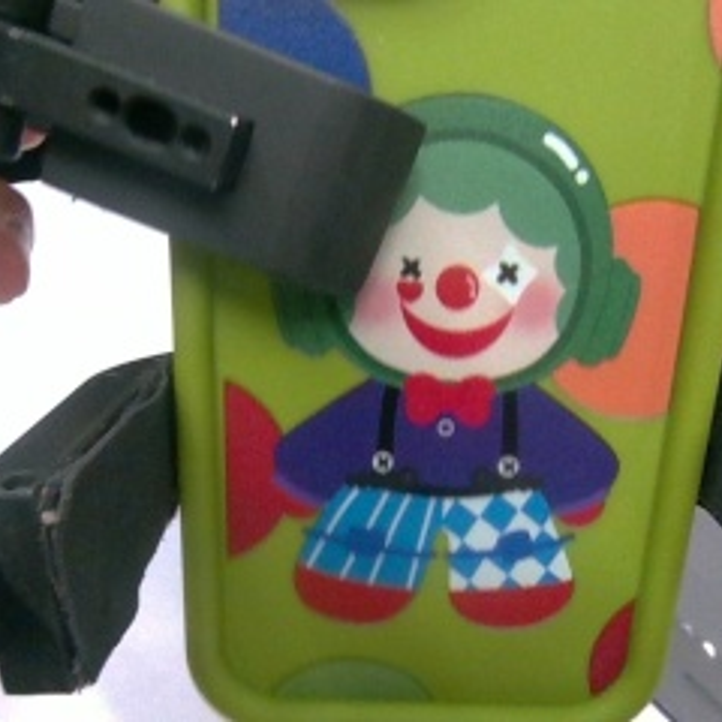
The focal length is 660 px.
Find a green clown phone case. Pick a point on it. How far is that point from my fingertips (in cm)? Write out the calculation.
Where the fingertips would meet: at (426, 398), depth ~ 11.2 cm
Green clown phone case: at (443, 425), depth ~ 8.4 cm
Ahead = object depth - fingertip depth = 8.4 - 11.2 = -2.8 cm
Right of the fingertips ~ 0.0 cm
Down from the fingertips ~ 0.2 cm
Straight-line distance = sqrt(ahead**2 + right**2 + down**2) = sqrt((-2.8)**2 + 0.0**2 + 0.2**2) = 2.8 cm
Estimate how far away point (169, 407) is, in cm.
8.3
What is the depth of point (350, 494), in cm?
8.6
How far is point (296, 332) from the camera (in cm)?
8.2
